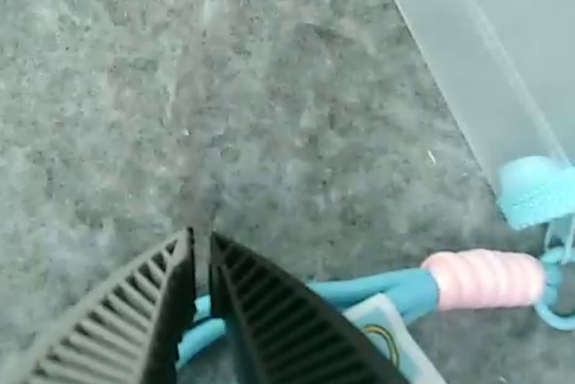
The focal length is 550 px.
How far does the pink bead lie from the point of view of this shot, in centimetres? A rough figure will do. Number only. Answer: 14
Estimate depth: the small label tag. [centimetres] A rough figure will do. Number only. Answer: 12
Would you say the pink bead is wider than 3cm? Answer: nope
